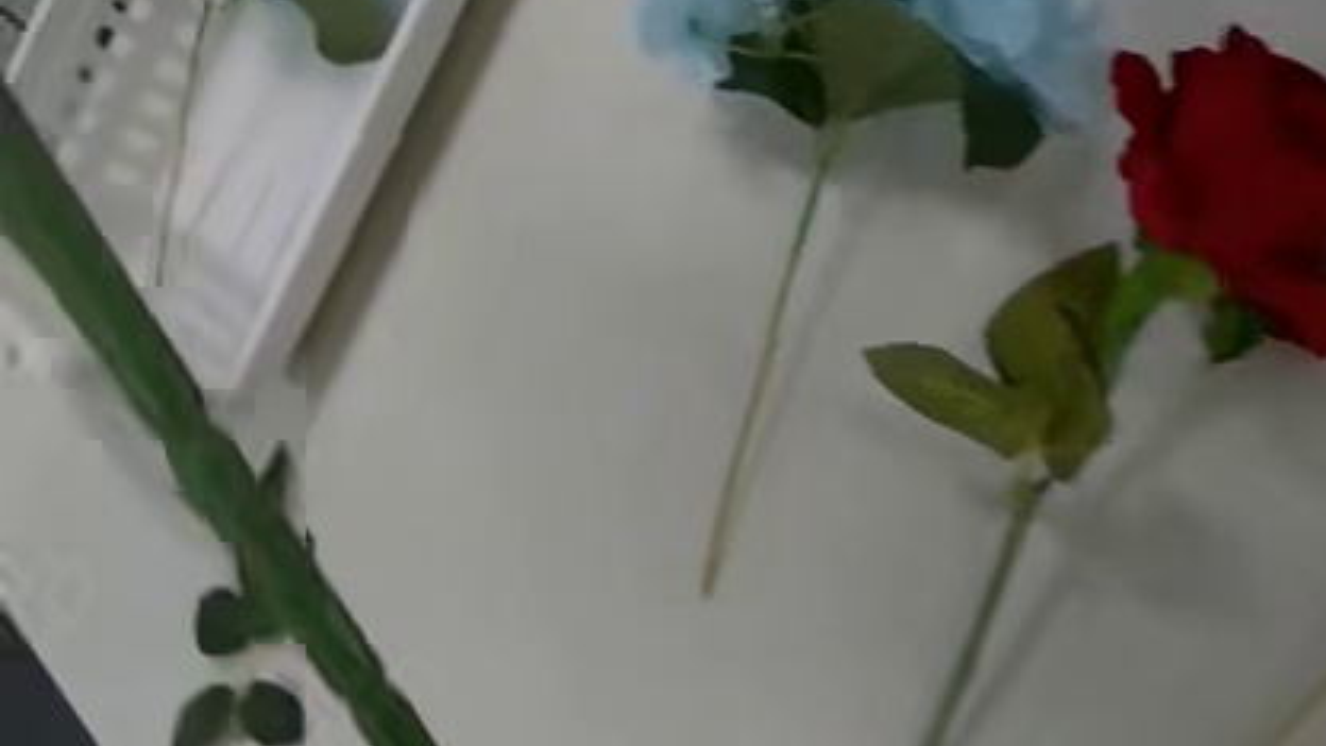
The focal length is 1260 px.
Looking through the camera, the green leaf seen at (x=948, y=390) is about 36.9 cm away.
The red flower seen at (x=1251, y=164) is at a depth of 31.2 cm.
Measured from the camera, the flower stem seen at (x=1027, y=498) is 38.7 cm away.
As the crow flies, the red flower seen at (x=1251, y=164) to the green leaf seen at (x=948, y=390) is 10.5 cm.
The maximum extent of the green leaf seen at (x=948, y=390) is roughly 5.6 cm.
